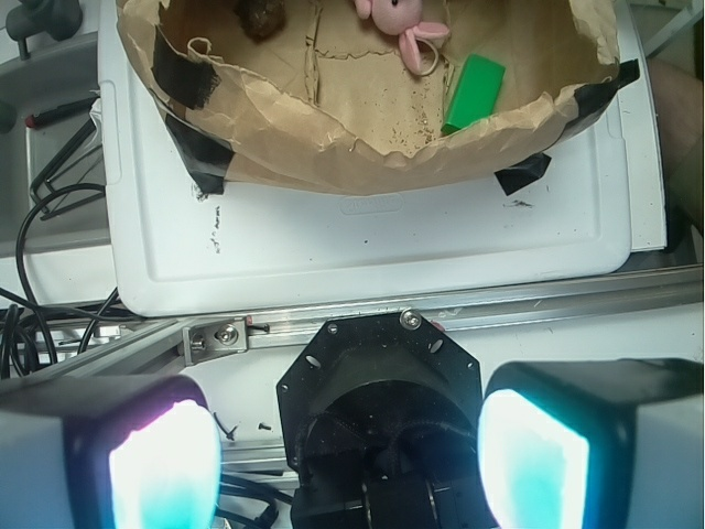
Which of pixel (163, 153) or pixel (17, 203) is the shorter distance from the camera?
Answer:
Pixel (163, 153).
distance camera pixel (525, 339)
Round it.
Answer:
~0.27 metres.
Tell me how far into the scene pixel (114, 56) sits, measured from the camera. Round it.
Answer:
~0.26 metres.
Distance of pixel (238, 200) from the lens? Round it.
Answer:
~0.27 metres.
